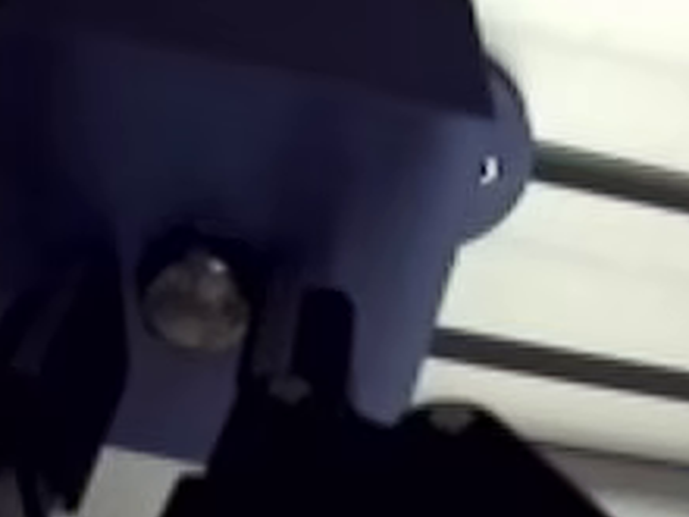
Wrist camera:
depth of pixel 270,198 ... 17.7 cm
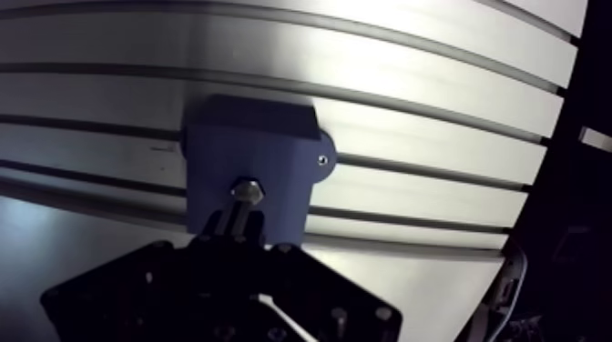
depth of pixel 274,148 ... 19.0 cm
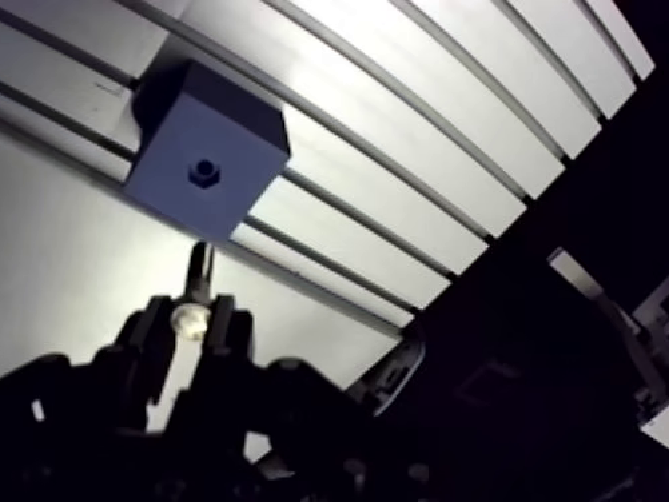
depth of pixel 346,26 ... 31.7 cm
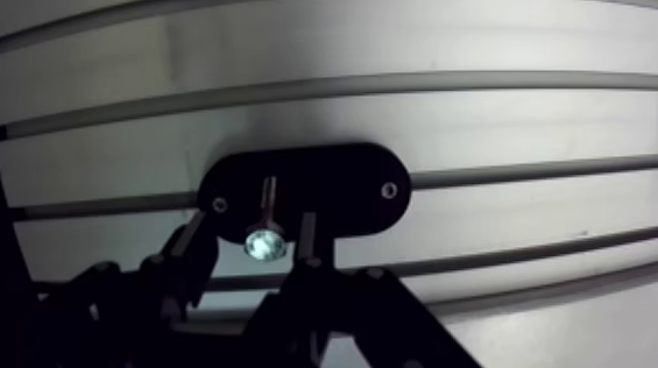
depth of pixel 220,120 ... 21.1 cm
